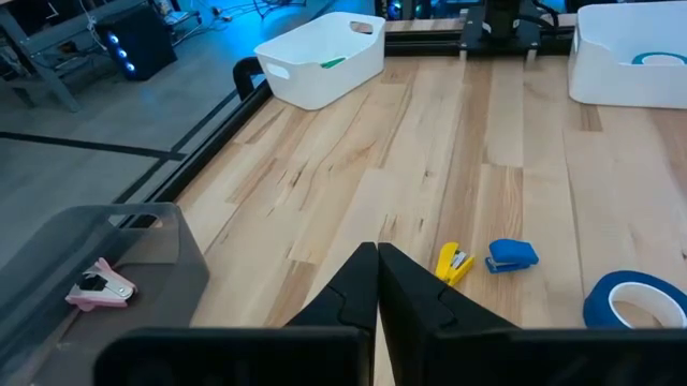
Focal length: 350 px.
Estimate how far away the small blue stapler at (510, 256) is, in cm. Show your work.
True size: about 2.7 cm
Edges: (508, 239), (513, 271)
Apparent size = sqrt((513 - 508)^2 + (271 - 239)^2) = 32 px
Distance from the camera = focal length * true size / apparent size = 350 * 2.7 / 32 = 29.5 cm
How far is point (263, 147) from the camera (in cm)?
49.9
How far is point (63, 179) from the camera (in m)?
2.10
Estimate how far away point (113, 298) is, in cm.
32.1
